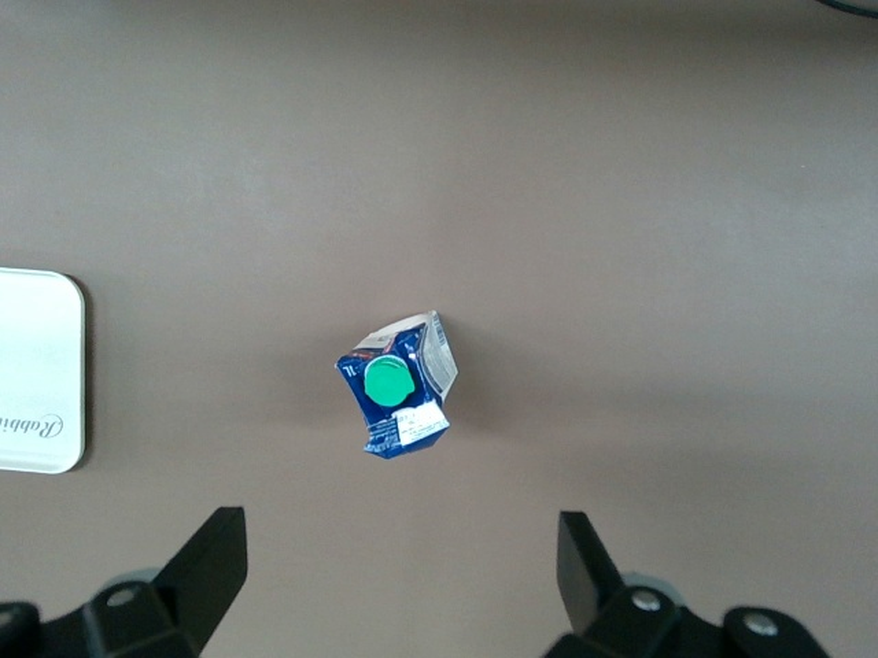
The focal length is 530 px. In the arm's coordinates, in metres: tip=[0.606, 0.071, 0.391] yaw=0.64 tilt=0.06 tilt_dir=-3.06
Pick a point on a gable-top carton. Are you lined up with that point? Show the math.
Gable-top carton: at (398, 388)
Where the gripper would land: (444, 366)
Error right in the image ≈ -0.026 m
Error up in the image ≈ 0.006 m, after correcting for the viewing angle (in raw pixels, the point is below the landing spot)
Image right, in the arm's axes = (cos(yaw), sin(yaw)) = (cos(0.64), sin(0.64)) = (0.802, 0.597)
Image up, in the arm's axes = (-sin(yaw), cos(yaw)) = (-0.597, 0.802)
Move = error right * image right + error up * image up = -0.026 * (0.802, 0.597) + 0.006 * (-0.597, 0.802) = (-0.024, -0.011) m
Target = tip + move = (0.606, 0.071) + (-0.024, -0.011) = (0.582, 0.060) m
Distance to move = sqrt((-0.024)^2 + (-0.011)^2) = 0.026 m
Lined up (within 0.02 m)? 0.026 >= 0.02, so no
